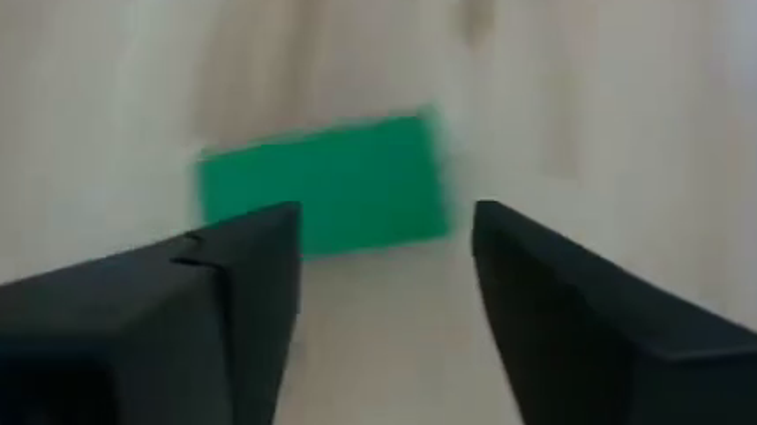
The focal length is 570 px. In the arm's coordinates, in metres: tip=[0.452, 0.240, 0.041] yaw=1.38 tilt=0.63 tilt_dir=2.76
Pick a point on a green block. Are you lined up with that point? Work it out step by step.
Green block: pixel (357, 170)
Spot straight below the gripper: (365, 239)
Error right in the image: about -0.003 m
Error up in the image: about 0.017 m
Image right, in the arm's axes = (cos(yaw), sin(yaw)) = (cos(1.38), sin(1.38)) = (0.190, 0.982)
Image up, in the arm's axes = (-sin(yaw), cos(yaw)) = (-0.982, 0.190)
Move = error right * image right + error up * image up = -0.003 * (0.190, 0.982) + 0.017 * (-0.982, 0.190) = (-0.017, 0.000) m
Goal = tip + move = (0.452, 0.240) + (-0.017, 0.000) = (0.435, 0.240) m
Distance to move = sqrt((-0.017)^2 + 0.000^2) = 0.017 m
Lined up (within 0.02 m)? 0.017 < 0.02, so yes
